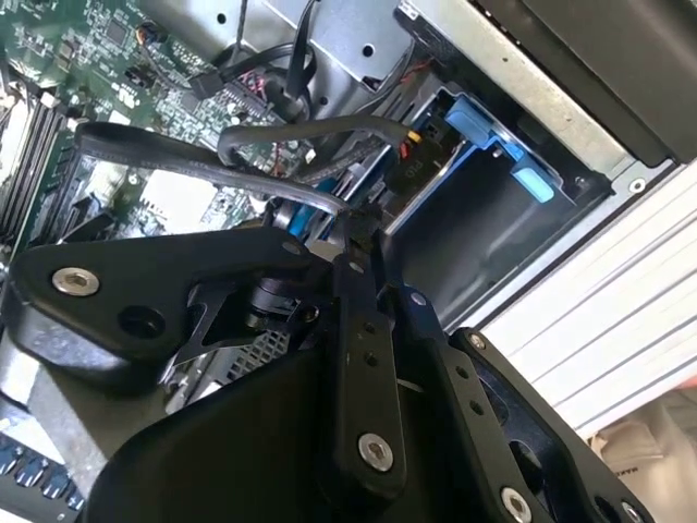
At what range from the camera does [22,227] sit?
1.046ft

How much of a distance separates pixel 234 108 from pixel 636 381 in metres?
0.413

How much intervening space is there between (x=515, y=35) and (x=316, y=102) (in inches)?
7.36

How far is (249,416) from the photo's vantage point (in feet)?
0.224

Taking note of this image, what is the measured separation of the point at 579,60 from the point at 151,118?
0.271 m

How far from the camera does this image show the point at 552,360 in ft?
1.266

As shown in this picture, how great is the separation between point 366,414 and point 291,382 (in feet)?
0.054

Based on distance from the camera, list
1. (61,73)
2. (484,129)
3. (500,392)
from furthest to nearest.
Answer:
(61,73) → (484,129) → (500,392)

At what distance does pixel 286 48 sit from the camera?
0.265 meters

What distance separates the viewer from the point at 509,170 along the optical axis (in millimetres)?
232

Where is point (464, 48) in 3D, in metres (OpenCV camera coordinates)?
(0.035, -0.063, 0.128)

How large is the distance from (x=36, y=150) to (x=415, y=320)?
0.322 meters

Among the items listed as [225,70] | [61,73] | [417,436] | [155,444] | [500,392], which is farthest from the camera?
[61,73]

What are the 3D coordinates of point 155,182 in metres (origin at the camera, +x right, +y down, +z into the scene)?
(-0.140, -0.057, 0.313)

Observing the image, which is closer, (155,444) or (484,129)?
(155,444)

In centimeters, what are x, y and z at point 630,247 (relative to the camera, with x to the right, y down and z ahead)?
(21.6, -1.0, 32.5)

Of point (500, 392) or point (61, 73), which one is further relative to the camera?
point (61, 73)

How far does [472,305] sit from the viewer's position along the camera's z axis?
181 millimetres

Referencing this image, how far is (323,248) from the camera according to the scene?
0.127 meters

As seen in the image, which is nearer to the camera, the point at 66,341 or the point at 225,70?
the point at 66,341

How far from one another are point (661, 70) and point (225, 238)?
0.435ft

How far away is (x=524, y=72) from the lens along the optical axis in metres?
0.129

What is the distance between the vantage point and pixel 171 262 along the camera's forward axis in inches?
3.32
